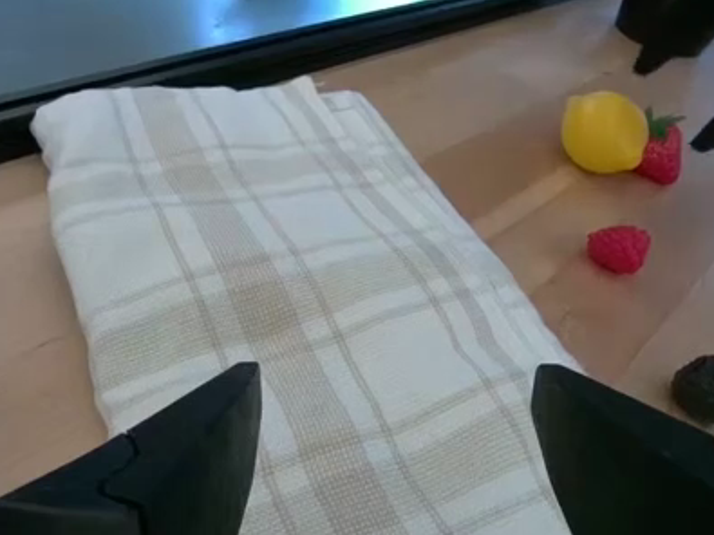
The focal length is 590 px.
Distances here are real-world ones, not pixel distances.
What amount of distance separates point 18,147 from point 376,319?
185 millimetres

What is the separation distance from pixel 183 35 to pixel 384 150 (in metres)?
2.066

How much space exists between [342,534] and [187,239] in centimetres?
12.4

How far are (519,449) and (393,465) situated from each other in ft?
0.148

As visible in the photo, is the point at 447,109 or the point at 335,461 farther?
the point at 447,109

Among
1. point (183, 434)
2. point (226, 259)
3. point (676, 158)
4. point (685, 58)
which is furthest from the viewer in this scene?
point (685, 58)

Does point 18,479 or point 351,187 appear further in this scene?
point 351,187

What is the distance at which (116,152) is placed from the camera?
251mm

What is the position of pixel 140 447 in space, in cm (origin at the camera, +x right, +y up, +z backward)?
(-2.7, -2.2, -7.1)

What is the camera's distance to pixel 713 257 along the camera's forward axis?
12.67 inches

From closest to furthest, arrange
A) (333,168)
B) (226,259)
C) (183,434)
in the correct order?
(183,434), (226,259), (333,168)

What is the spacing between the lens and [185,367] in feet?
0.618

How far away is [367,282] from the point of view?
0.226 metres

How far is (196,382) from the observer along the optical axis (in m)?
0.186

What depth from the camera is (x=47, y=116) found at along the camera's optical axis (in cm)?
25.8

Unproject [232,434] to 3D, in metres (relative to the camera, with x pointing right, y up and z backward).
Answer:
(-0.019, -0.026, -0.088)

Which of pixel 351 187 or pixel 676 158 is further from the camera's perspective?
pixel 676 158

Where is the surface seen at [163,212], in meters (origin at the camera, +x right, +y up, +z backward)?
(-0.078, 0.022, -0.233)

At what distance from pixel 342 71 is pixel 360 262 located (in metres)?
0.200

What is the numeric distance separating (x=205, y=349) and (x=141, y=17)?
228.8 centimetres

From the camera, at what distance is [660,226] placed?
333 mm

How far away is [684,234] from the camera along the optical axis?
1.094ft

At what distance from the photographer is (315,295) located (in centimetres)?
21.9
